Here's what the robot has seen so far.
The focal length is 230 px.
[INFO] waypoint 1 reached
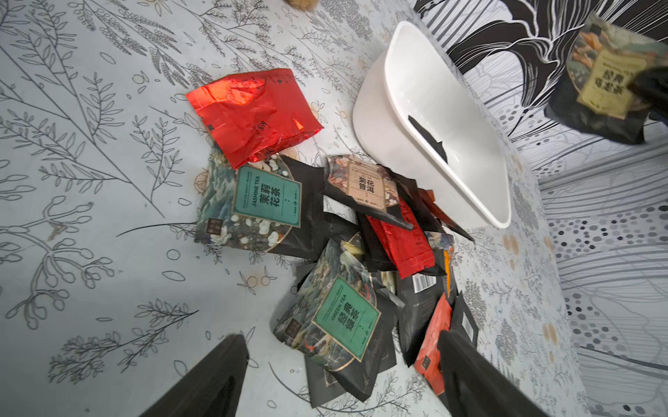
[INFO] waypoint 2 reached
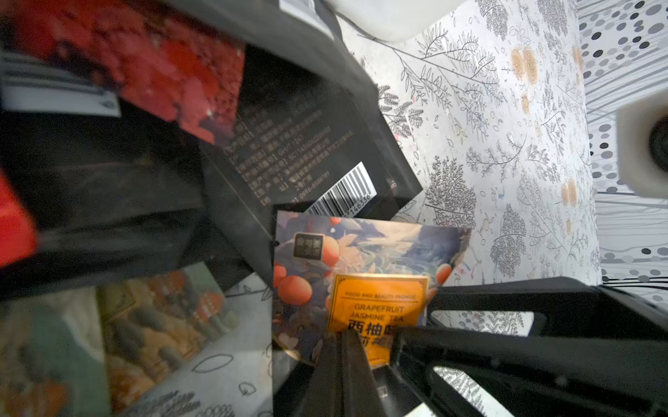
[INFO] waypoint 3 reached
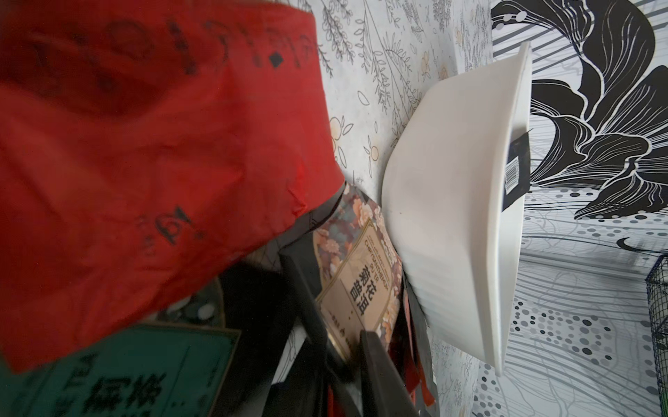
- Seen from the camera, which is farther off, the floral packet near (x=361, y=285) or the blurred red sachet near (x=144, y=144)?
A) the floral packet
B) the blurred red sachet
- A
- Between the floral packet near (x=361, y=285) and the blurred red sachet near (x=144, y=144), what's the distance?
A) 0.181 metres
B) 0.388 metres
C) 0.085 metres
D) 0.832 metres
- C
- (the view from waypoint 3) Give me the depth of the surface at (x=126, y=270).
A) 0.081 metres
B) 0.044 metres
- B
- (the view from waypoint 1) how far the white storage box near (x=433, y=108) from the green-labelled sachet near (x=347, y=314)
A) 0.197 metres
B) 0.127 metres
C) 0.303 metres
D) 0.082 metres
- C
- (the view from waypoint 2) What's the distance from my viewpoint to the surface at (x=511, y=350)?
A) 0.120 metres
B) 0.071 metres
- B
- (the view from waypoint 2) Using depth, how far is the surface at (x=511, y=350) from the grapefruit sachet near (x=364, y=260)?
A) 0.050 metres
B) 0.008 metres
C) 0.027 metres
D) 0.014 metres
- A
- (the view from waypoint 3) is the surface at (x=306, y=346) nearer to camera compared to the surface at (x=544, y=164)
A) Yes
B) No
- A
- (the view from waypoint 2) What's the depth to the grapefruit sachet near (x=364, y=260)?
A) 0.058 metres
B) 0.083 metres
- B
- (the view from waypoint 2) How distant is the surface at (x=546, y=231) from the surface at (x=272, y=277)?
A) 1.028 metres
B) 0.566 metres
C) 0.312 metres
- C
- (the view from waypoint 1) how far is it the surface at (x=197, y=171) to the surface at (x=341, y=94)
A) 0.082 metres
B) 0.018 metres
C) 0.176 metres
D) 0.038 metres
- C
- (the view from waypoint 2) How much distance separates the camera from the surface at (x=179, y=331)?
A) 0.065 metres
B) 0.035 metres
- A
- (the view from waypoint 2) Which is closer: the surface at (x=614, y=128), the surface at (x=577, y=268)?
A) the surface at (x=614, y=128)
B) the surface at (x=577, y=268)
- B
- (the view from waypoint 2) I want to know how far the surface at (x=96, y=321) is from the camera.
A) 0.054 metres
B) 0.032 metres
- A
